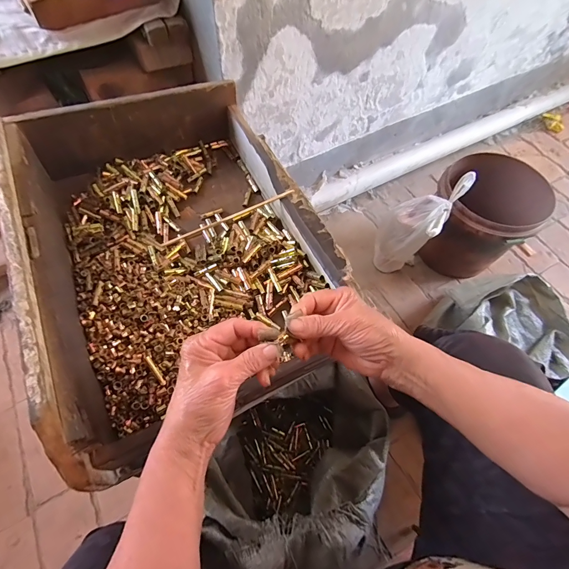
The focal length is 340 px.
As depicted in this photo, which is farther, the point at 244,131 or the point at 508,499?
the point at 244,131

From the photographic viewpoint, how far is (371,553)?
0.64 m

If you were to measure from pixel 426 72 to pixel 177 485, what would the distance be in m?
1.10

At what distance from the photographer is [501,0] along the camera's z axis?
0.85 m

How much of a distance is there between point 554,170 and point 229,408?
150.3 cm

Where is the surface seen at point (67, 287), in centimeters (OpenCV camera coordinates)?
(-27.2, 0.4, 42.0)

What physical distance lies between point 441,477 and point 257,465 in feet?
1.17

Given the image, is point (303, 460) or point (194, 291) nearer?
point (194, 291)

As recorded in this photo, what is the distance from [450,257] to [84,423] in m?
0.95

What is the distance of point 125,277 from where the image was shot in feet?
1.52

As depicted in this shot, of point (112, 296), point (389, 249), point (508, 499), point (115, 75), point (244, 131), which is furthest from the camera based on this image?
point (389, 249)

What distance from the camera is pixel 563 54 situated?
3.882 feet

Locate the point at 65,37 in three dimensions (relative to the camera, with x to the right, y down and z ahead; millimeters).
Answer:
(-398, -449, 612)

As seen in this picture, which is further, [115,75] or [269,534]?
[115,75]

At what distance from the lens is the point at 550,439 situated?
11.65 inches

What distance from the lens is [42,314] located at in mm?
338

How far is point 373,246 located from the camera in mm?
1031

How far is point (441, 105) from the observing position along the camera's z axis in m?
1.11

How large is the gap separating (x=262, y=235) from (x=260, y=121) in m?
0.40

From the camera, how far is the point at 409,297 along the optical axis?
3.177 feet

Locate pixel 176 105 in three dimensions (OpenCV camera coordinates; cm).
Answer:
(-17.6, -29.0, 54.8)

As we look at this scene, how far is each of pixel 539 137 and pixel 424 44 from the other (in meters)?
0.79

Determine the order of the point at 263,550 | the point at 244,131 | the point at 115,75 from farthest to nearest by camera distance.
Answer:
the point at 115,75 > the point at 244,131 > the point at 263,550
